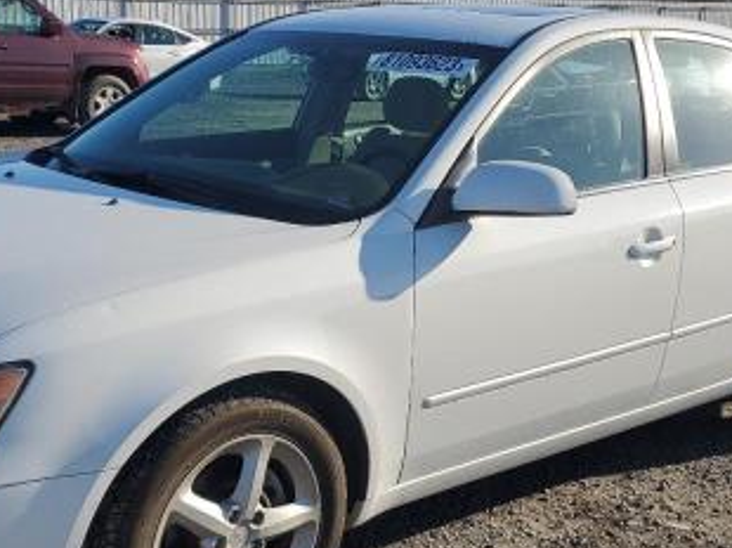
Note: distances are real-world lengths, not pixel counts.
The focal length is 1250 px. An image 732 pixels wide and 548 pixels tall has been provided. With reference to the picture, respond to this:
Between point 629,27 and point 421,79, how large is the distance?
0.87m

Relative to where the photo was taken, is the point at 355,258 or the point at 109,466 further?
the point at 355,258

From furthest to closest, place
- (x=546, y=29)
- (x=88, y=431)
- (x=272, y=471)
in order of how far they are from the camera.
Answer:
(x=546, y=29) > (x=272, y=471) > (x=88, y=431)

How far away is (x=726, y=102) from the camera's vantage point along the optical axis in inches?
187

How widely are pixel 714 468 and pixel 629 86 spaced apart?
161cm

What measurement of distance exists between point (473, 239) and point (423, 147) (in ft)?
1.05

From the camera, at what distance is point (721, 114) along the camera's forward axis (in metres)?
4.69

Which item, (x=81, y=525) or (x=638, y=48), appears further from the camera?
(x=638, y=48)

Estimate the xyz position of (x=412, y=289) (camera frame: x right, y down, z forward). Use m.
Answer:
(0.13, 0.04, 3.45)

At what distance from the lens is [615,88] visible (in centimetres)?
430

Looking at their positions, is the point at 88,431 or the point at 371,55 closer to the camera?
the point at 88,431

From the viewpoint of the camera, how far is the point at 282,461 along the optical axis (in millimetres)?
3290

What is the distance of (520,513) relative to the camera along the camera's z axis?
4.39 m

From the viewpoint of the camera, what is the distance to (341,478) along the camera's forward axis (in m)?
3.36

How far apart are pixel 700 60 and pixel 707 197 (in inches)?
23.3

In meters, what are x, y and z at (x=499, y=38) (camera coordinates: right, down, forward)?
(0.43, -0.75, 4.09)

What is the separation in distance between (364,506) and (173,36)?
18.0 m

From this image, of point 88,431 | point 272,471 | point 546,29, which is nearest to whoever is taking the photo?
point 88,431

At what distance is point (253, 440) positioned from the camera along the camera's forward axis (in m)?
3.17

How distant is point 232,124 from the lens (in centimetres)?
438

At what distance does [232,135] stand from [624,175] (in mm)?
1318

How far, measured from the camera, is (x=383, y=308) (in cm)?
338

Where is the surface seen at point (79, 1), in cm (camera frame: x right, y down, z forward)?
(-669, -634, 2929)
